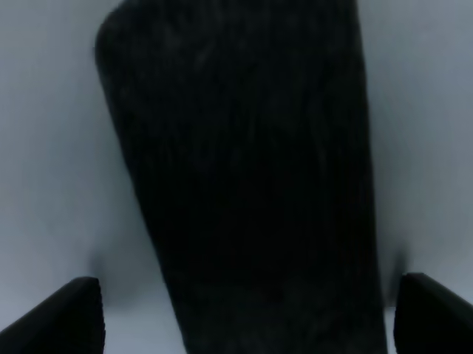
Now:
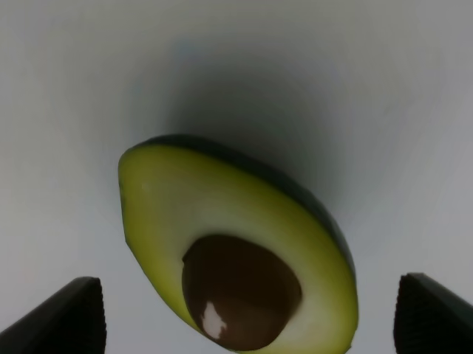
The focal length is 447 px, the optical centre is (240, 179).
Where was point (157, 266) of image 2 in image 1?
out of view
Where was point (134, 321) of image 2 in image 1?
out of view
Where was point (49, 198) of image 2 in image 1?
out of view
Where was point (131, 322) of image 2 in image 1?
out of view
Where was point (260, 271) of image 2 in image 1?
out of view
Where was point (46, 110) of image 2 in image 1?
out of view
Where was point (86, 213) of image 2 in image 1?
out of view
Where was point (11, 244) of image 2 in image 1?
out of view
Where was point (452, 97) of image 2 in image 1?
out of view
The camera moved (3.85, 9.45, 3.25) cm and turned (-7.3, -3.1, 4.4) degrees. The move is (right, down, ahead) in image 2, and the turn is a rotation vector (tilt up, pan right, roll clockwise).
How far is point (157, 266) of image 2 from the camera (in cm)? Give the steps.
Match in image 1: out of view, so can't triangulate
Depth by eye ≈ 14.5 cm
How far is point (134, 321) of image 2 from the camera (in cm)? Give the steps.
Match in image 1: out of view, so can't triangulate
Depth by eye ≈ 21.1 cm
